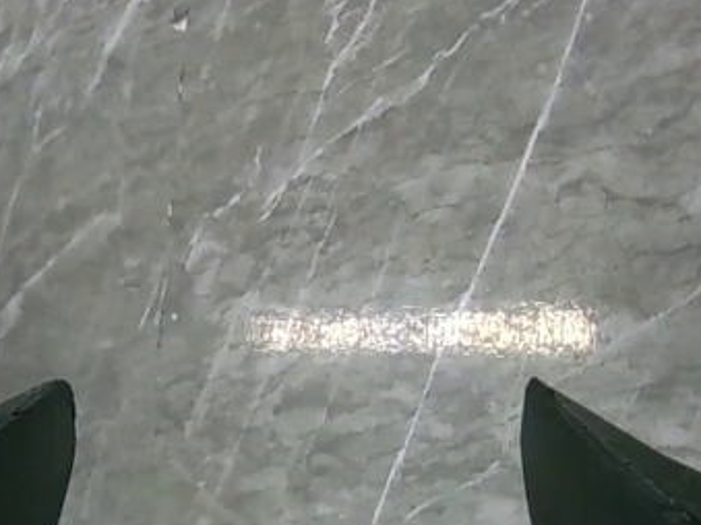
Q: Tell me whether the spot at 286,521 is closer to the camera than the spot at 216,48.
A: yes
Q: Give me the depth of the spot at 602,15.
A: ~33.1 centimetres
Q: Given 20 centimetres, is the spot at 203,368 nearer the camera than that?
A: no
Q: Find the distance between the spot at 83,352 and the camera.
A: ~43.0 centimetres
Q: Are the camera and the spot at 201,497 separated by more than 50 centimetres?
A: no
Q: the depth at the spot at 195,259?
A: ~40.5 centimetres
